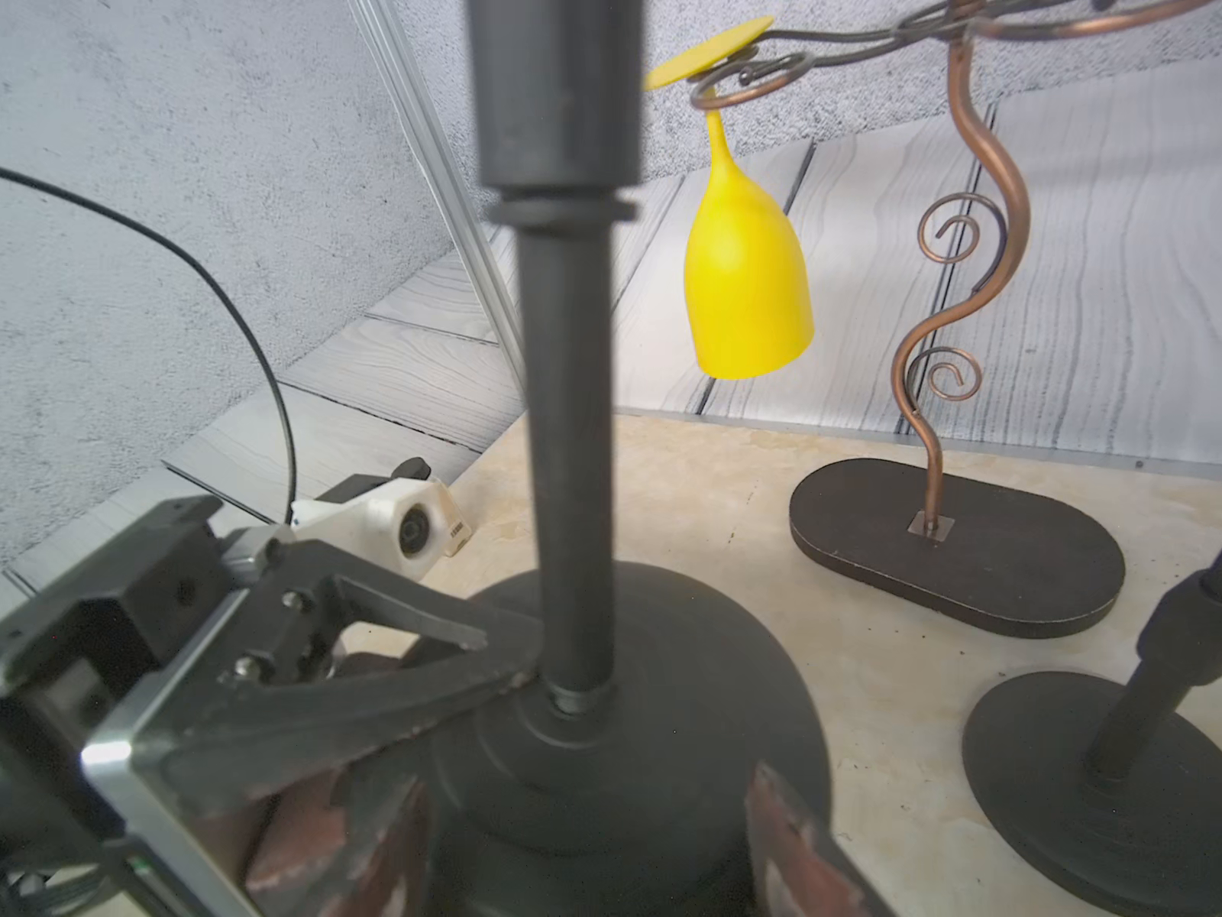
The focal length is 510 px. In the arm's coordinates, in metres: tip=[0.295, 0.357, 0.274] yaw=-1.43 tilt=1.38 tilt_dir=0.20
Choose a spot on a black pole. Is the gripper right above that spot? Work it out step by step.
Black pole: pixel (555, 52)
Where the gripper would land: (605, 800)
Gap right in the image ≈ 0.027 m (measured parallel to the ground, though from here the point appears left of the landing spot)
Gap up in the image ≈ 0.029 m
Image right, in the arm's axes = (cos(yaw), sin(yaw)) = (cos(-1.43), sin(-1.43)) = (0.140, -0.990)
Image up, in the arm's axes = (-sin(yaw), cos(yaw)) = (0.990, 0.140)
Move = gap right × image right + gap up × image up = 0.027 × (0.140, -0.990) + 0.029 × (0.990, 0.140) = (0.032, -0.023) m
New position = tip + move = (0.295, 0.357) + (0.032, -0.023) = (0.327, 0.334) m
Length of the move = √(0.032² + (-0.023)²) = 0.039 m
Lined up (within 0.02 m)? 0.039 ≥ 0.02, so no
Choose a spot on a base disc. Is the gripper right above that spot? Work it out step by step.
Base disc: pixel (1023, 571)
Where the gripper would land: (605, 800)
Gap right in the image ≈ 0.229 m
Gap up in the image ≈ 0.203 m
Image right, in the arm's axes = (cos(yaw), sin(yaw)) = (cos(-1.43), sin(-1.43)) = (0.140, -0.990)
Image up, in the arm's axes = (-sin(yaw), cos(yaw)) = (0.990, 0.140)
Move = gap right × image right + gap up × image up = 0.229 × (0.140, -0.990) + 0.203 × (0.990, 0.140) = (0.233, -0.198) m
New position = tip + move = (0.295, 0.357) + (0.233, -0.198) = (0.528, 0.159) m
Length of the move = √(0.233² + (-0.198)²) = 0.306 m
Lined up (within 0.02 m)? 0.306 ≥ 0.02, so no
